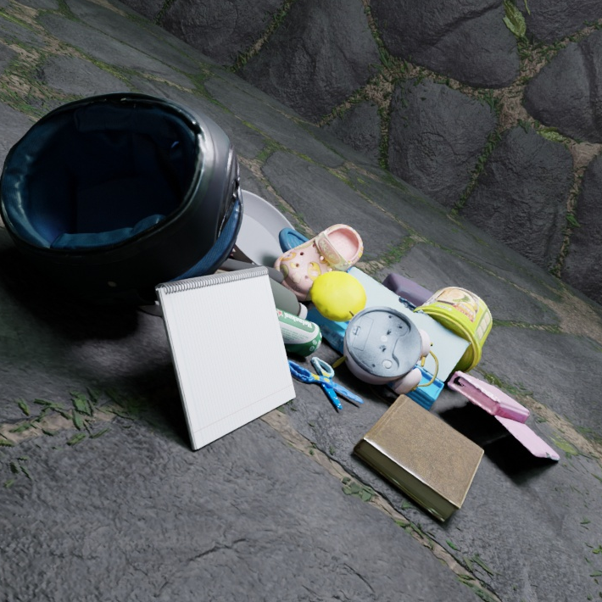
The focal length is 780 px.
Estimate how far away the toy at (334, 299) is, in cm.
125.2
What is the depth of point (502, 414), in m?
1.254
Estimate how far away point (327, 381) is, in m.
1.109
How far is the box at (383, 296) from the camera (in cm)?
128.8
